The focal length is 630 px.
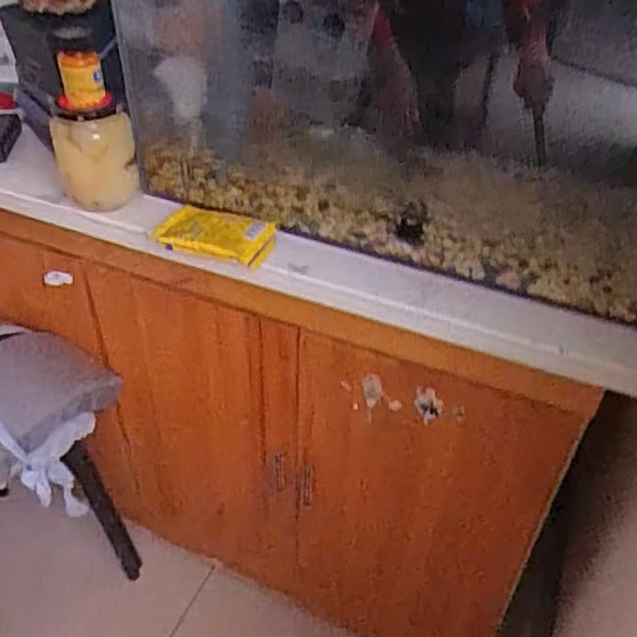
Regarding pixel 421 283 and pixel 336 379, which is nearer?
pixel 421 283

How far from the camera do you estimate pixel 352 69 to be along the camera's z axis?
2.528 feet

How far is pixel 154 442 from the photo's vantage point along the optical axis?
3.642 feet

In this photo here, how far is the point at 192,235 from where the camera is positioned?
673 millimetres

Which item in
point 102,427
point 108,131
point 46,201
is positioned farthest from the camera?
point 102,427

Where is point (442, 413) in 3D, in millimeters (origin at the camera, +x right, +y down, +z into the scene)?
(143, 110, 733)

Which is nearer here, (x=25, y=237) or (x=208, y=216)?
(x=208, y=216)

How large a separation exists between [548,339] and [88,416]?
0.642m

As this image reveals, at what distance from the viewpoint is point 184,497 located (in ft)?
3.764

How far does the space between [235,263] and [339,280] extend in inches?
4.45

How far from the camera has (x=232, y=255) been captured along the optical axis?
66.3cm

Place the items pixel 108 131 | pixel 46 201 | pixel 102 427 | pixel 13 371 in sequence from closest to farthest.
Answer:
pixel 108 131 < pixel 46 201 < pixel 13 371 < pixel 102 427

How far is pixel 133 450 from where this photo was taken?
1133 mm

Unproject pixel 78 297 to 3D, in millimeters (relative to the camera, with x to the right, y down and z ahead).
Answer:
(-352, -31, 930)

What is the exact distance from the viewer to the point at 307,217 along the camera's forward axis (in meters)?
0.708

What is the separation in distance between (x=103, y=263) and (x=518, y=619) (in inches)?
33.51

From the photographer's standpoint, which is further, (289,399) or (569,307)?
(289,399)

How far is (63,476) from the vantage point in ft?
3.020

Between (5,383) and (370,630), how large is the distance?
28.10 inches

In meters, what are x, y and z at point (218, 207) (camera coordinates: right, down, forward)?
(-0.116, -0.128, 0.733)

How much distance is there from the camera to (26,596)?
1171mm

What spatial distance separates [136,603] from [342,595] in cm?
38.1

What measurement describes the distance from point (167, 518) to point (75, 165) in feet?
2.360
